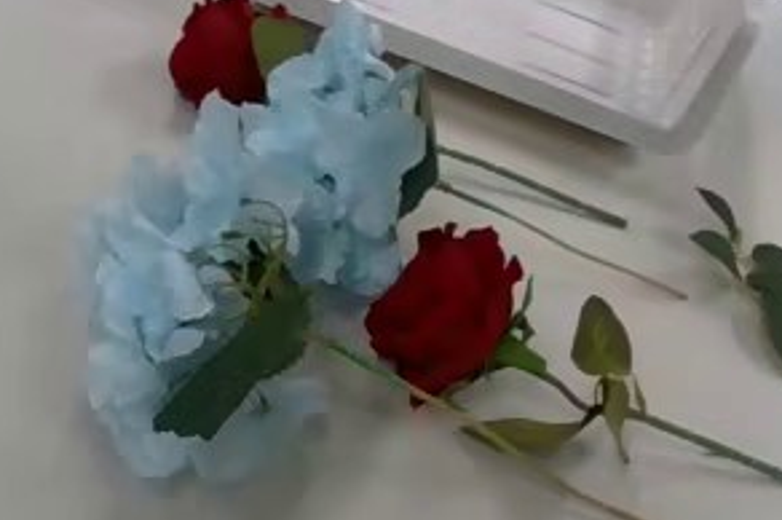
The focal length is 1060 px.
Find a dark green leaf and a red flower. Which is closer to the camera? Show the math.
Dark green leaf: pixel (277, 333), depth ≈ 44.2 cm
Red flower: pixel (445, 314), depth ≈ 50.4 cm
Comparison: 44.2 < 50.4
Closer to the camera: dark green leaf
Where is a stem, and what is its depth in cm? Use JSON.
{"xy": [654, 285], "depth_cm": 65.6}
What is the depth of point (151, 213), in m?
0.46
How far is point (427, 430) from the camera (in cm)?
53.0
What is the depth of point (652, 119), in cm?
71.9
